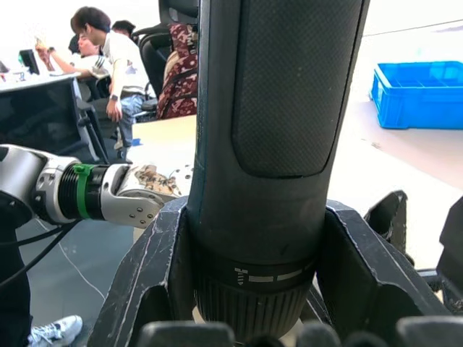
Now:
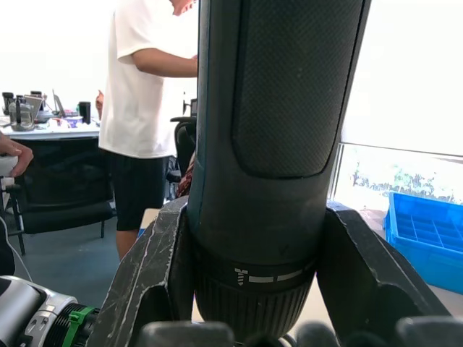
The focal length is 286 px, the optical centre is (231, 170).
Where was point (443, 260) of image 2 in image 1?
[436, 98]
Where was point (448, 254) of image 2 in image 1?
[440, 91]
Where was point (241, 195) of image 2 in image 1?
on the gripper
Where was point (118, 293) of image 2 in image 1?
on the gripper
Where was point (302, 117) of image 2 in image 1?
on the gripper
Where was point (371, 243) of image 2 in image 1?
on the gripper
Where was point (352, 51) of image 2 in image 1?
on the gripper
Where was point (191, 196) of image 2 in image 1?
on the gripper
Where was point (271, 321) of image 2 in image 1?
on the gripper
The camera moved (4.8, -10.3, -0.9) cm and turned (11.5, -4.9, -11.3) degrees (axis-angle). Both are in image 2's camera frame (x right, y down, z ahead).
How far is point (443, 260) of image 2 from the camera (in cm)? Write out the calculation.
In image 1: (436, 98)
Lens distortion: too large to triangulate
Depth by eye ≈ 46.5 cm
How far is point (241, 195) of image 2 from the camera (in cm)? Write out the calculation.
In image 1: it moves with the camera, so can't triangulate
Depth by eye ≈ 6.6 cm
